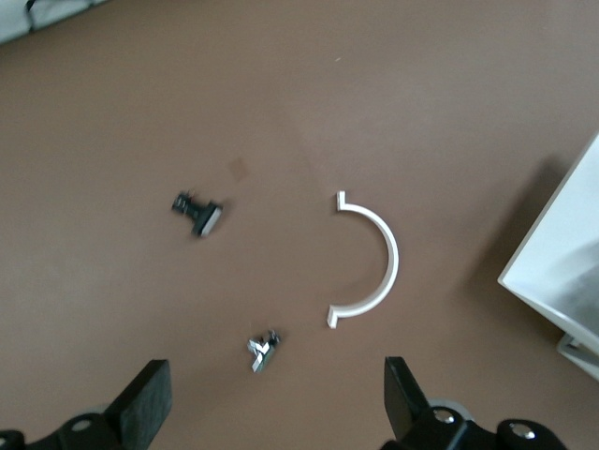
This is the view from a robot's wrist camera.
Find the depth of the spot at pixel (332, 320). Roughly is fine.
53 cm
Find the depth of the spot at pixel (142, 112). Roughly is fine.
51 cm
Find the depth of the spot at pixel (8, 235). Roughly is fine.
50 cm
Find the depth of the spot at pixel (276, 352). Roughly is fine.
53 cm
